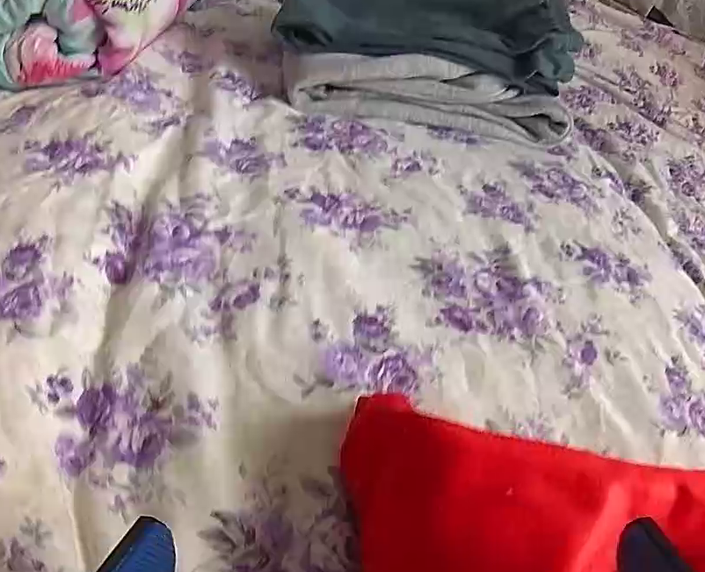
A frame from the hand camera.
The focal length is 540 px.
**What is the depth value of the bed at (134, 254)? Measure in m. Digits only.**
0.228

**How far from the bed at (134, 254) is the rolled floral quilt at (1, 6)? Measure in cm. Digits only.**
26.7

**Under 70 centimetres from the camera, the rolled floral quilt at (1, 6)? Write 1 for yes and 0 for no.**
1

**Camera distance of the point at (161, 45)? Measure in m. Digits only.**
0.402

